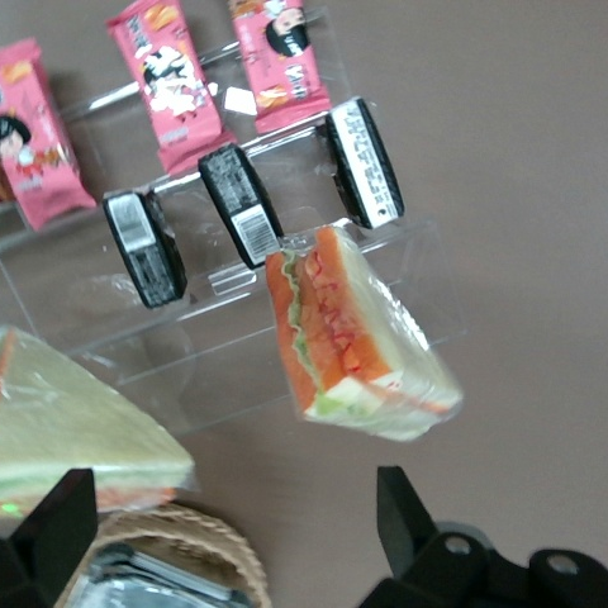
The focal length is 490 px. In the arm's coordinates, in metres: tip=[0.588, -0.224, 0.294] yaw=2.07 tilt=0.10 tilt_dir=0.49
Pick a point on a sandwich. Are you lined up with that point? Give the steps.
Sandwich: at (365, 373)
Where the gripper would land: (262, 288)
Gap right in the image ≈ 0.048 m
Gap up in the image ≈ 0.016 m, after correcting for the viewing angle (in raw pixels, the point is below the landing spot)
Image right, in the arm's axes = (cos(yaw), sin(yaw)) = (cos(2.07), sin(2.07)) = (-0.479, 0.878)
Image up, in the arm's axes = (-sin(yaw), cos(yaw)) = (-0.878, -0.479)
Move = gap right × image right + gap up × image up = 0.048 × (-0.479, 0.878) + 0.016 × (-0.878, -0.479) = (-0.037, 0.034) m
Target = tip + move = (0.588, -0.224) + (-0.037, 0.034) = (0.551, -0.190) m
Length of the move = √((-0.037)² + 0.034²) = 0.050 m
Lined up (within 0.02 m)? 0.050 ≥ 0.02, so no
